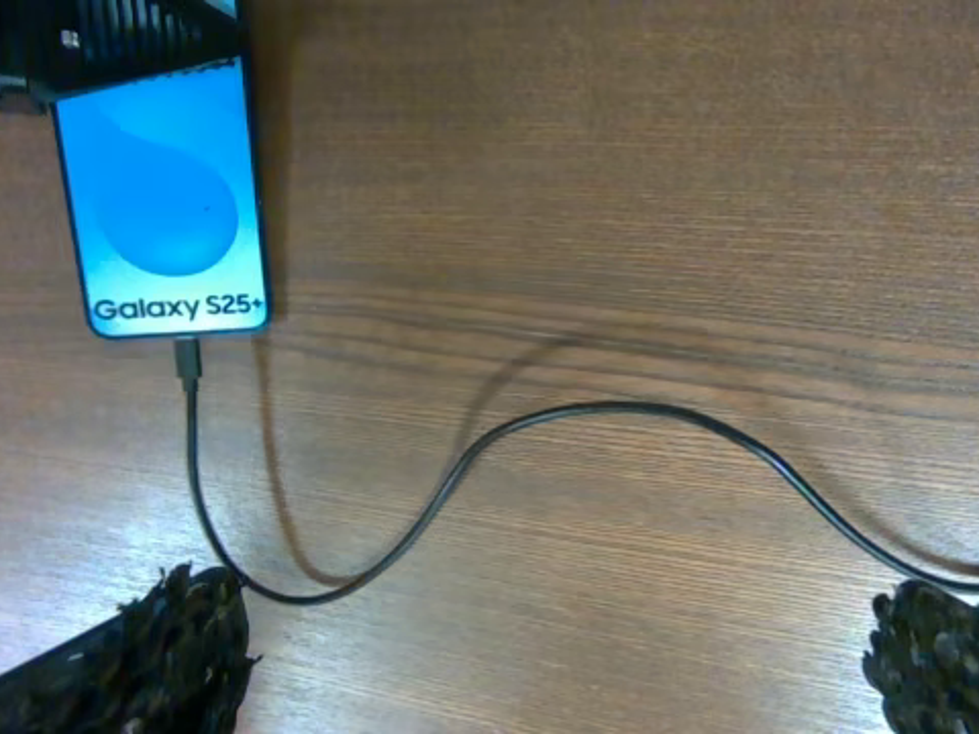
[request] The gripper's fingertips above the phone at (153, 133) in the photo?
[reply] No.
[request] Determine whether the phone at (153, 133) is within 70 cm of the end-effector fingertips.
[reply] Yes.
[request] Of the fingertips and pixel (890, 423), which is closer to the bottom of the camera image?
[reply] The fingertips.
